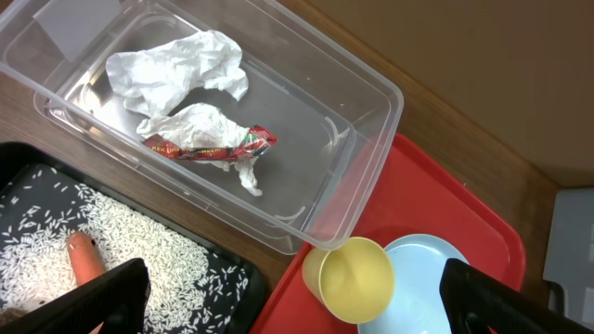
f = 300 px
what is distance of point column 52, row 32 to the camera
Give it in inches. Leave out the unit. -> 10.1
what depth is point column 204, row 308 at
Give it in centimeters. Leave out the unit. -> 30.6
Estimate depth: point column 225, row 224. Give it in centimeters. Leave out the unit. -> 33.0
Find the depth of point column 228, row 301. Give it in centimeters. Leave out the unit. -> 31.4
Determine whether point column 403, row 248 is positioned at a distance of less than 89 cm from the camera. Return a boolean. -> True
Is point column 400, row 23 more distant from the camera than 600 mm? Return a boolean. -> False
